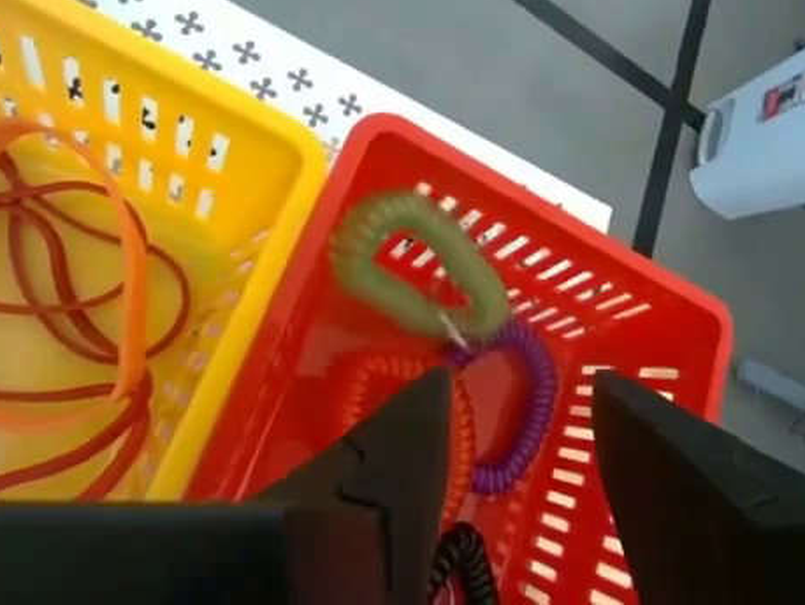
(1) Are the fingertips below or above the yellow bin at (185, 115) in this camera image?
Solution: below
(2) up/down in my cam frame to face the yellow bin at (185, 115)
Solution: up
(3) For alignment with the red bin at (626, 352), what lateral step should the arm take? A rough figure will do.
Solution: 0.03m right
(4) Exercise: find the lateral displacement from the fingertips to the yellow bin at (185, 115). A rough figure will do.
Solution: 0.07m left
